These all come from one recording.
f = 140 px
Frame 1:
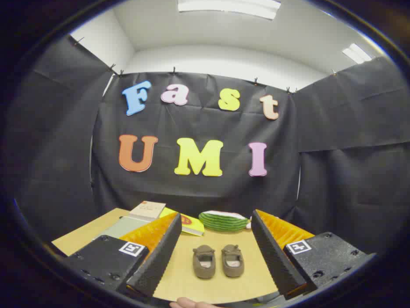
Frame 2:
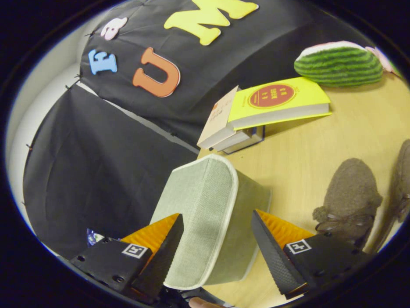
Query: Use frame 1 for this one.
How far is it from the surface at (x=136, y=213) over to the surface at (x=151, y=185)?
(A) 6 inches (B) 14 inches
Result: (B)
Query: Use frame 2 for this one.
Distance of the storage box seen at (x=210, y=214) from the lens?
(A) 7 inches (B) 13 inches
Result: (A)
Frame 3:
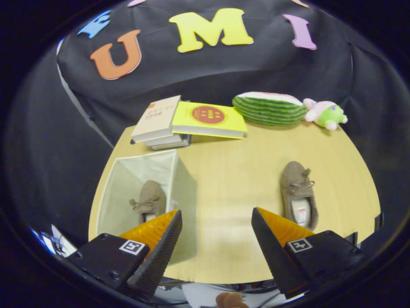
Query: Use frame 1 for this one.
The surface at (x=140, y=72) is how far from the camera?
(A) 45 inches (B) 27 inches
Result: (A)
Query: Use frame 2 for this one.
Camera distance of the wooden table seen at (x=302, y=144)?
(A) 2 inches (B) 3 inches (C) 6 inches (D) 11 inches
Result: (D)
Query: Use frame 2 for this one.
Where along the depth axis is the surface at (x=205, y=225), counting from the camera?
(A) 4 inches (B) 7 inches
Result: (B)
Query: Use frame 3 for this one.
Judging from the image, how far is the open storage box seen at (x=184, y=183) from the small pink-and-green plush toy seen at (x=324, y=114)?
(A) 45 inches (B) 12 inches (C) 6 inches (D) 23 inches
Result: (D)
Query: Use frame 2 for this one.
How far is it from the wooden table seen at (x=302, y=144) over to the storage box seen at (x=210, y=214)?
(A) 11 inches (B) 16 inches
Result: (A)
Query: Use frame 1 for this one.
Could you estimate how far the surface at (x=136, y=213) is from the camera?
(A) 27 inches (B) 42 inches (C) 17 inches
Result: (A)
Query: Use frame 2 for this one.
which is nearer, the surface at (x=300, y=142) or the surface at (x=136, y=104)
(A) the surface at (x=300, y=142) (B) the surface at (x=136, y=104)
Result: (A)
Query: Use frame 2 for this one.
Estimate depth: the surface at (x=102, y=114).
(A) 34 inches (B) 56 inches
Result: (A)
